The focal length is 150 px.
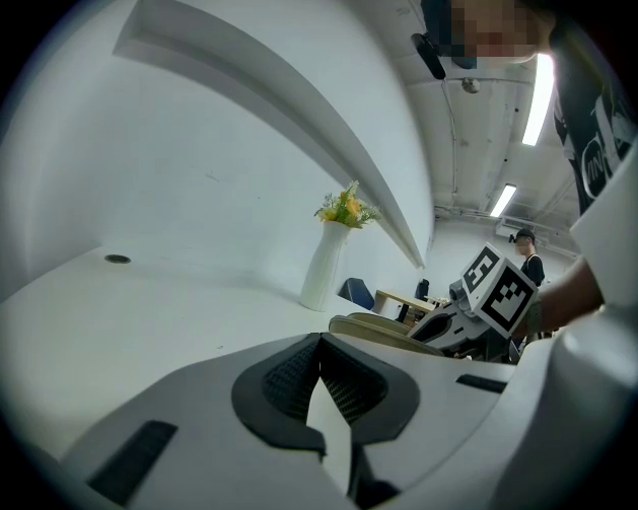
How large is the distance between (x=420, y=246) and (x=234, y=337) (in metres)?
2.932

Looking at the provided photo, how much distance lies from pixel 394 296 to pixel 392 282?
530 millimetres

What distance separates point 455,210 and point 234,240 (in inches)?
191.04

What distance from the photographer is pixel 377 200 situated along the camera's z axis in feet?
3.952

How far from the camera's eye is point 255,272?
1.904 ft

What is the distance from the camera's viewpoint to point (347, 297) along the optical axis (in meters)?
1.010

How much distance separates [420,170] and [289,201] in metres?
2.029

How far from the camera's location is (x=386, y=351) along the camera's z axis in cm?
7.9

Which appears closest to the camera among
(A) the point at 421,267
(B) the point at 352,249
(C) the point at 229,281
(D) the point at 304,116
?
(C) the point at 229,281

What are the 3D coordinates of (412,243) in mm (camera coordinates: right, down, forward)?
(1410, -170, 2108)

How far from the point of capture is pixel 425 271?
3938mm

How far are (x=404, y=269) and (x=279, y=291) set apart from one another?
98.59 inches

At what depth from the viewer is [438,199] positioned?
3.088 meters

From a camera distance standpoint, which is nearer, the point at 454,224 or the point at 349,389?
the point at 349,389

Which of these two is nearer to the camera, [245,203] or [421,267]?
[245,203]

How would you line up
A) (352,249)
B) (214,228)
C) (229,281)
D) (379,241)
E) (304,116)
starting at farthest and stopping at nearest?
1. (379,241)
2. (352,249)
3. (304,116)
4. (214,228)
5. (229,281)

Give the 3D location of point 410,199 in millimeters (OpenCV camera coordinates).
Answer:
(965, -592, 1432)

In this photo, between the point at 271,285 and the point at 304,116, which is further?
the point at 304,116

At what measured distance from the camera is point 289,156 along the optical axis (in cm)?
58.0

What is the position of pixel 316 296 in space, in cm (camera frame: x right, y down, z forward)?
(-0.5, 10.6, 38.2)

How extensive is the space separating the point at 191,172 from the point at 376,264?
1516 millimetres

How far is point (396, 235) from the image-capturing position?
69.32 inches

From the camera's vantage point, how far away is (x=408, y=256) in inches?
97.19
